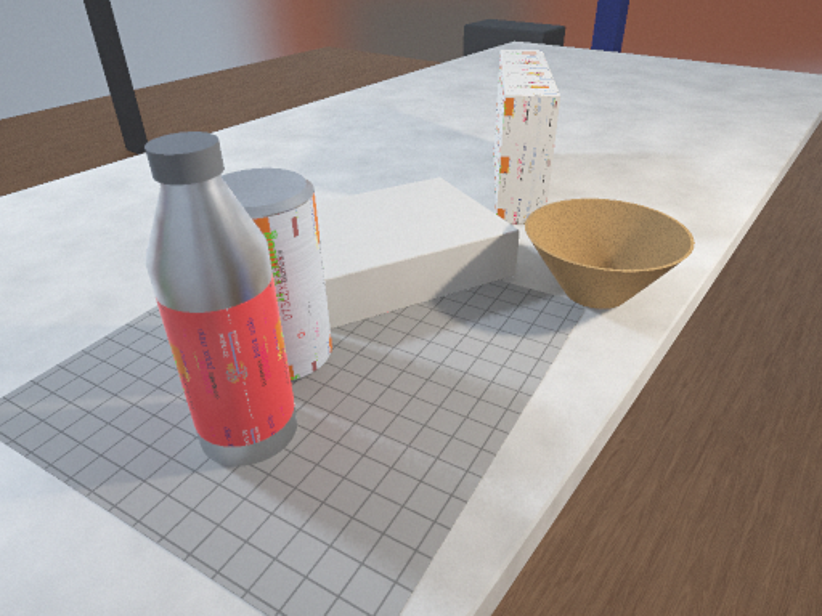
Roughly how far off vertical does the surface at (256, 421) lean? 0°
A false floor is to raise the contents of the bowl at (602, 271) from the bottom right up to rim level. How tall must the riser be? 5 cm
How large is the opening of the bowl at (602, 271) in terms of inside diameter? 11 cm
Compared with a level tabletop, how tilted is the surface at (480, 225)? 0°
